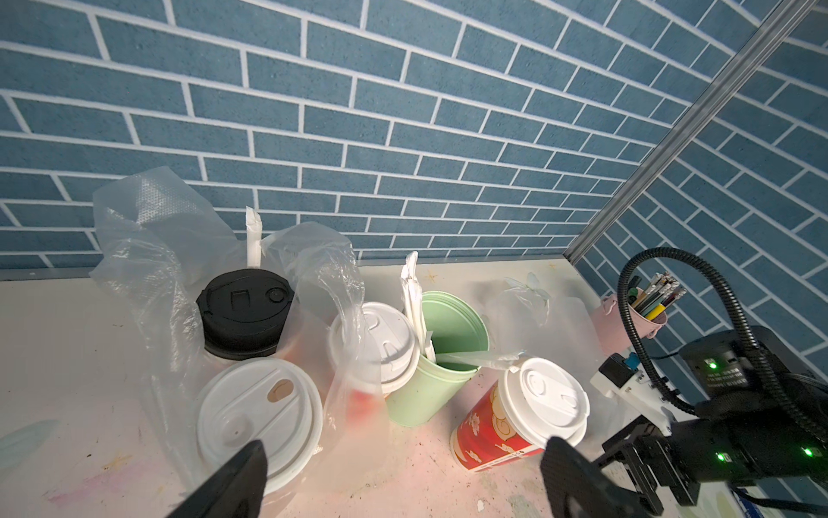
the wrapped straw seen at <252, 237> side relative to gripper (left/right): left
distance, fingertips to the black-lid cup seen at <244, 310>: 20.4 cm
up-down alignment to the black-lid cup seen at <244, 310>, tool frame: down by 4.6 cm
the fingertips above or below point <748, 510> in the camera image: above
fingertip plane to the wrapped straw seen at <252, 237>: 19.9 cm
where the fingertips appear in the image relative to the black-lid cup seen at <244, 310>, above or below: below
